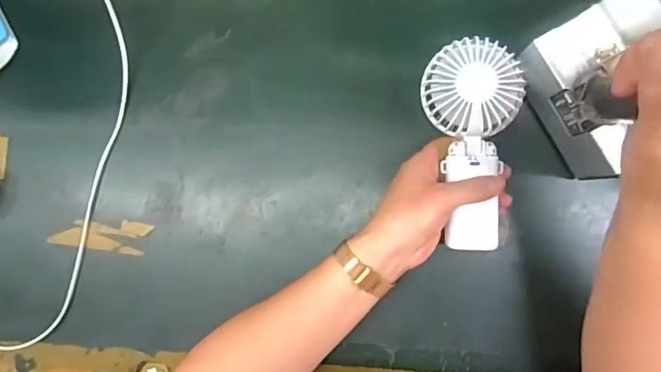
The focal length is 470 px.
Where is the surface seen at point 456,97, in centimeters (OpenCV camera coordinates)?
(10.8, -7.5, 39.6)

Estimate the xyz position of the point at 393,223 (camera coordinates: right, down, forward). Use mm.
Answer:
(51, 30, 377)

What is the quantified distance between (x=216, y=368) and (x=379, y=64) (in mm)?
316

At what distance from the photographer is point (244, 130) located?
18.25 inches

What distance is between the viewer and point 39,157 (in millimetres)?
496

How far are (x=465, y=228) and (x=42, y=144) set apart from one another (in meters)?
0.435

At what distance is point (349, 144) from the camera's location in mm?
465

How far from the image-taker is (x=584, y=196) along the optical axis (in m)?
0.426

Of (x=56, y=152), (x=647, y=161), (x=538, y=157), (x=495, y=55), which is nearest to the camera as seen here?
(x=647, y=161)

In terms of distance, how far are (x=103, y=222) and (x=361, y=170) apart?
263mm

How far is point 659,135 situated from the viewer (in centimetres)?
22.0

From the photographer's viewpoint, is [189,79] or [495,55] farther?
[189,79]

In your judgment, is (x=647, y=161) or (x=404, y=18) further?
(x=404, y=18)

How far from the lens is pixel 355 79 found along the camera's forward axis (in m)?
0.466

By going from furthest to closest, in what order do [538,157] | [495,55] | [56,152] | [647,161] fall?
[56,152] > [538,157] > [495,55] > [647,161]

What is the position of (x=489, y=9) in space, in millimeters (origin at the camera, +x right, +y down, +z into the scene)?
(155, -171, 446)

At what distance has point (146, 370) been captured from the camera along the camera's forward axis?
46.9cm

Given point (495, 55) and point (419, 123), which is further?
point (419, 123)

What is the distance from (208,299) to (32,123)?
264mm

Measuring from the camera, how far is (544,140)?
0.431 metres

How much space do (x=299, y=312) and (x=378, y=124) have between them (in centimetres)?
19.6

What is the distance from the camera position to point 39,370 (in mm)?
476

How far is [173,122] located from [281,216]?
0.473 feet
